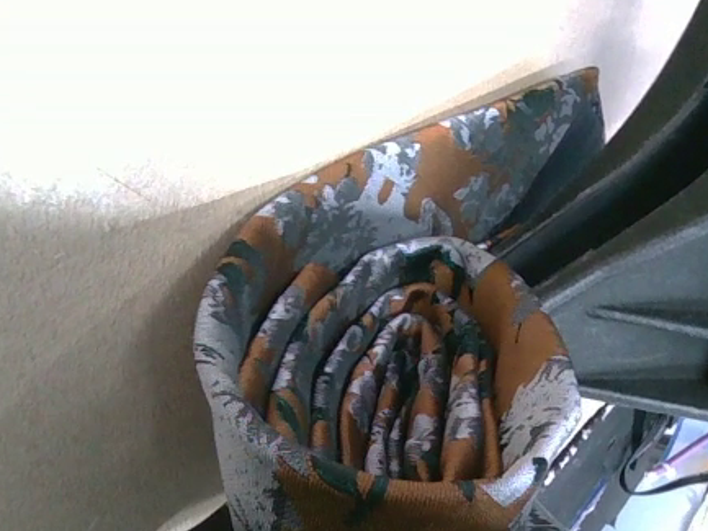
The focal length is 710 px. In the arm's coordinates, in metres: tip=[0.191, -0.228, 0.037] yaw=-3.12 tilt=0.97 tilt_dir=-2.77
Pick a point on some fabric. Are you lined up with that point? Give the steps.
Fabric: pixel (383, 361)
Spot straight below the gripper: (285, 431)
Offset right in the picture ≈ 0.003 m
Offset up in the picture ≈ 0.028 m
Picture right, in the arm's axes = (cos(yaw), sin(yaw)) = (cos(-3.12), sin(-3.12)) = (-1.000, -0.022)
Picture up, in the arm's axes = (-sin(yaw), cos(yaw)) = (0.022, -1.000)
Move = offset right × picture right + offset up × picture up = 0.003 × (-1.000, -0.022) + 0.028 × (0.022, -1.000) = (-0.002, -0.028) m
Goal = tip + move = (0.191, -0.228) + (-0.002, -0.028) = (0.189, -0.256) m
Distance to move = √((-0.002)² + (-0.028)²) = 0.028 m
Lined up (within 0.02 m)? 0.028 ≥ 0.02, so no
